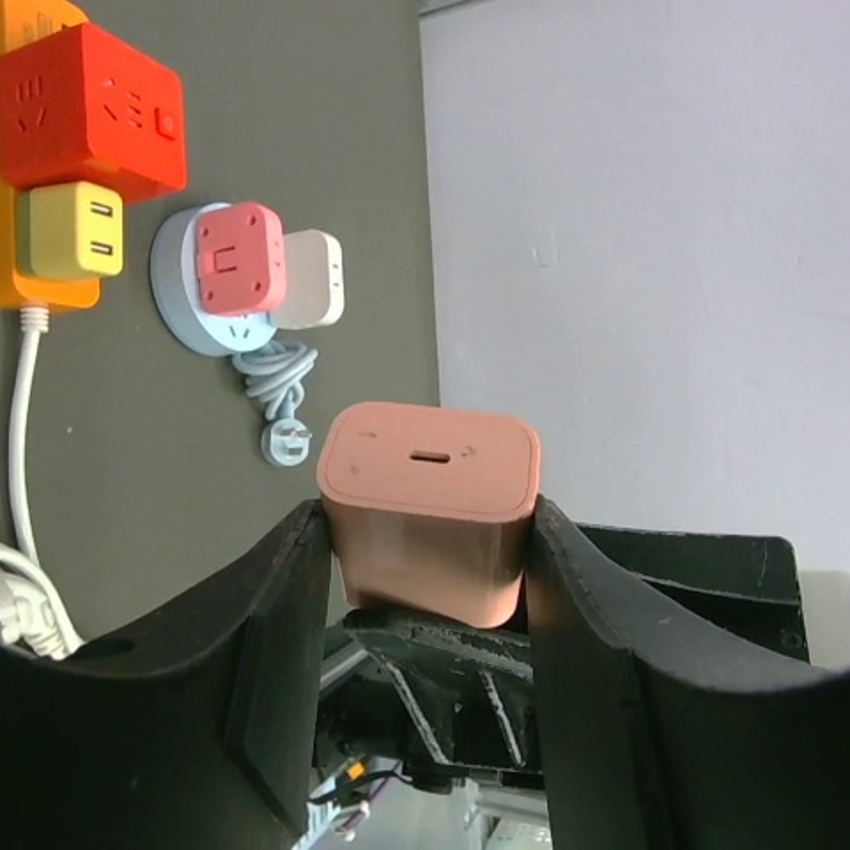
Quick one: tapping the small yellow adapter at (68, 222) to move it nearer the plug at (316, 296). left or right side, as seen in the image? left
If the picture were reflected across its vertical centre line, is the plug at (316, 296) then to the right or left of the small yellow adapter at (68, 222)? left
